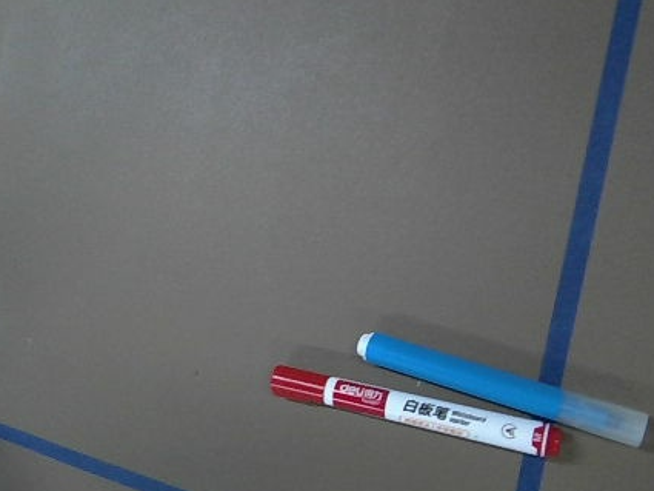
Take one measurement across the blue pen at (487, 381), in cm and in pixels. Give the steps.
True span ≈ 13.3 cm
Endpoints: (359, 341), (643, 431)
Span in the image = √((643 − 359)² + (431 − 341)²) = 298 px
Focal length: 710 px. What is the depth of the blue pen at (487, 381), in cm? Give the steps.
Depth = focal length × true span ÷ span in the image = 710 × 13.3 ÷ 298 = 31.7 cm
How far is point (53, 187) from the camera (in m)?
0.453
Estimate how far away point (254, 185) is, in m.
0.394
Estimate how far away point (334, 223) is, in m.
0.375
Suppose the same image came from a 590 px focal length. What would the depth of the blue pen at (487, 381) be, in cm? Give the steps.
Depth = focal length × true span ÷ span in the image = 590 × 13.3 ÷ 298 = 26.3 cm
